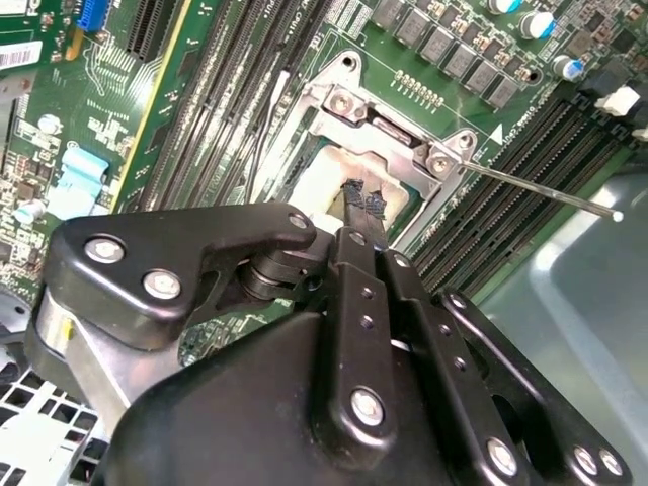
The z-distance from the camera to the thin lever at pixel 547,193 is 4.6 inches.
Between the spot at 513,354 and the spot at 267,56, the one closer to the camera is the spot at 513,354.
The depth at the spot at 524,224 is 7.0 inches.
The direct distance between the spot at 513,354 and the thin lever at pixel 547,193 works out to 1.9 inches.
The estimated depth of the spot at 505,376 from the camera is 3.9 inches.
Along the optical axis, the spot at 81,80 is offset behind the spot at 308,264 by 1.7 inches.
The spot at 493,194 lies at roughly 6.8 inches from the camera.
From the spot at 308,264 to the spot at 505,376 it is 2.3 inches.
